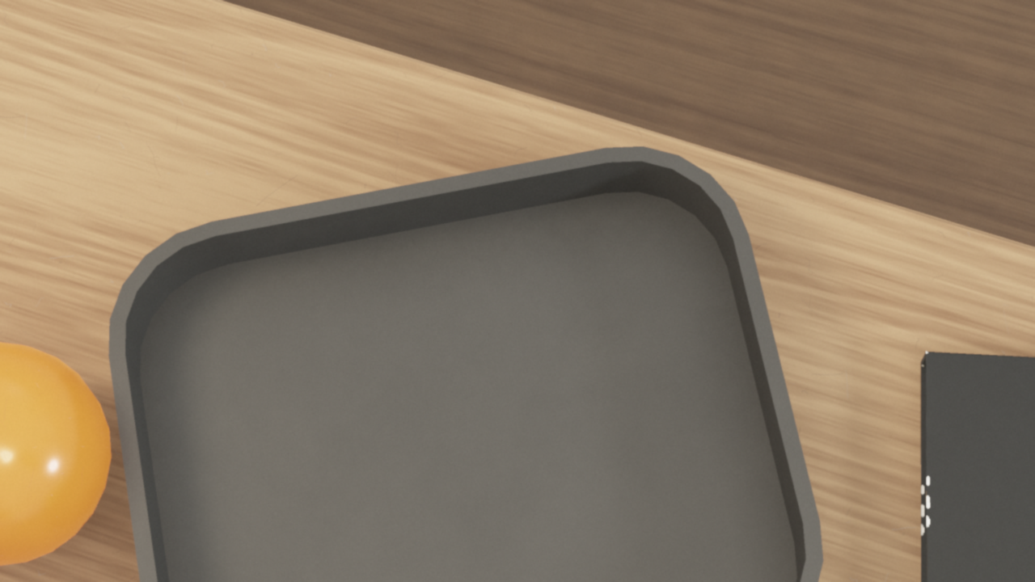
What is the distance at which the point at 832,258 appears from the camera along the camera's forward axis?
31.96 inches

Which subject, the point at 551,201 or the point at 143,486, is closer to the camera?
the point at 143,486

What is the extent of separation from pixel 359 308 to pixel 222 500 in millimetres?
86

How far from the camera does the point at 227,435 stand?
79.0 cm

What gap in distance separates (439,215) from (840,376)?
0.158m

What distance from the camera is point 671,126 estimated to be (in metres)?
1.809

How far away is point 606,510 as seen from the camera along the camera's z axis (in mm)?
778

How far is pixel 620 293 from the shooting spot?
0.805 meters

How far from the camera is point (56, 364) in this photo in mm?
749

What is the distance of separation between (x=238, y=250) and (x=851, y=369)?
0.228 metres

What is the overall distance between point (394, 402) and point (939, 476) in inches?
7.70

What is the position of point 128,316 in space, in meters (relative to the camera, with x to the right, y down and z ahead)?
(-0.138, 0.009, 0.775)

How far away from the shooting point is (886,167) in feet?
5.883

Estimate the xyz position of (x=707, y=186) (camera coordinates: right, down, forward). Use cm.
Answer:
(6.8, -3.8, 78.7)

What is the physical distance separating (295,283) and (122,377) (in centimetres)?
7.8

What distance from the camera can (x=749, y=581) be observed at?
768 mm

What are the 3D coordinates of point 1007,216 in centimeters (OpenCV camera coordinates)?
(39.8, -6.1, 177.7)

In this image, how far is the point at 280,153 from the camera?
2.723ft

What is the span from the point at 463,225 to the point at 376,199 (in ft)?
0.138
